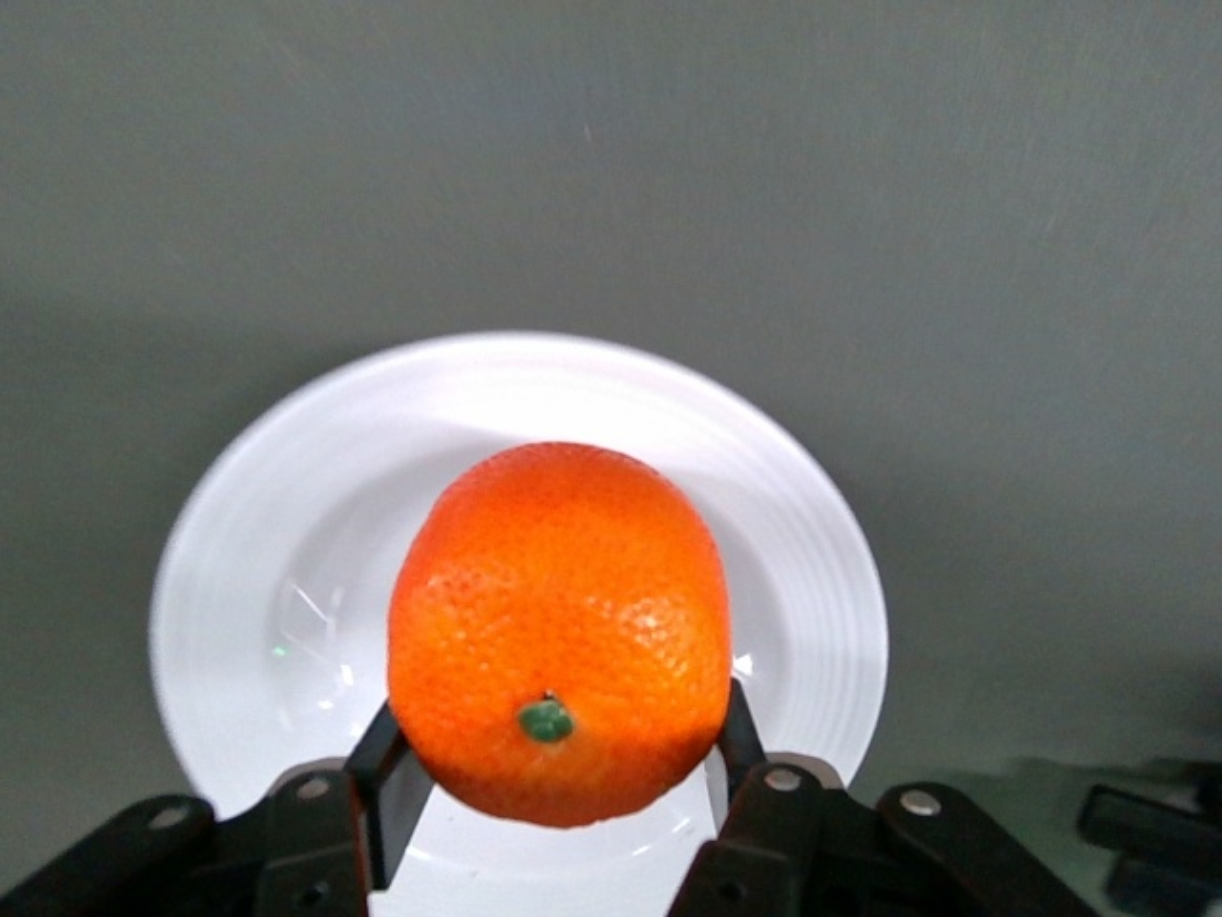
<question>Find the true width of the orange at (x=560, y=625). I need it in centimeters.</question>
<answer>6.0 cm.</answer>
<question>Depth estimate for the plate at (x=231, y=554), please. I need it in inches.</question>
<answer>8.3 in.</answer>
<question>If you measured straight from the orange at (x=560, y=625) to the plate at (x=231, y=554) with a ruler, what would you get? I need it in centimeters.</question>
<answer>13.7 cm.</answer>
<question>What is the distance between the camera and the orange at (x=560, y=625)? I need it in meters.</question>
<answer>0.118 m.</answer>
